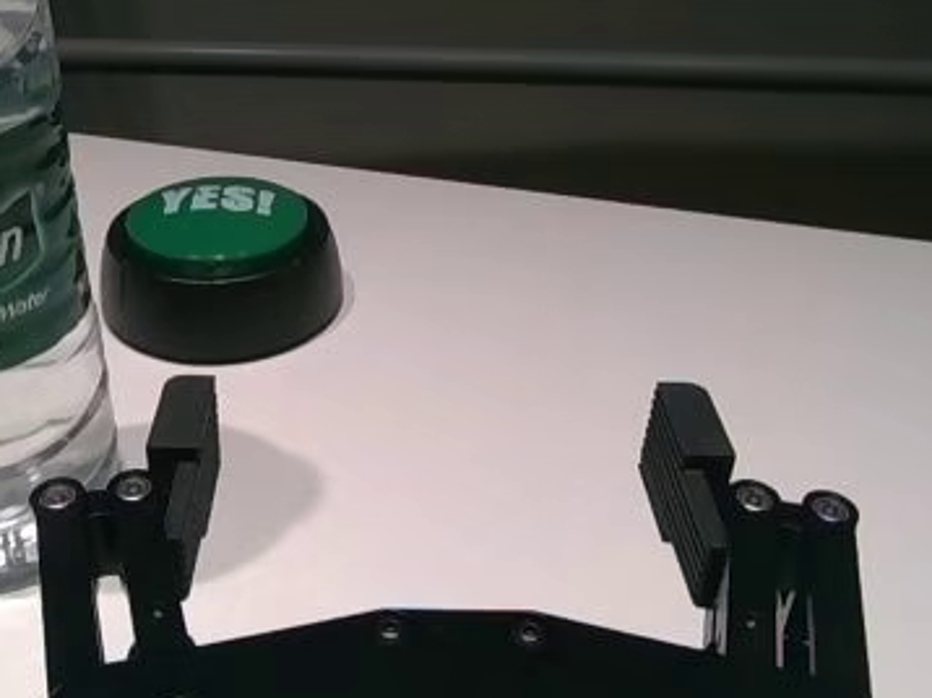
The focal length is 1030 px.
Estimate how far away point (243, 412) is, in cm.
33.2
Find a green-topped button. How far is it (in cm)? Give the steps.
Pixel: (222, 269)
Edge pixels: (102, 270), (339, 270)
Apparent span = 339 - 102 = 237 px
Physical span ≈ 8.3 cm
Distance = focal length * physical span / apparent span = 1030 * 8.3 / 237 = 36.1 cm
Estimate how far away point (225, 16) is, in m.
0.873
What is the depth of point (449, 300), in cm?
38.7
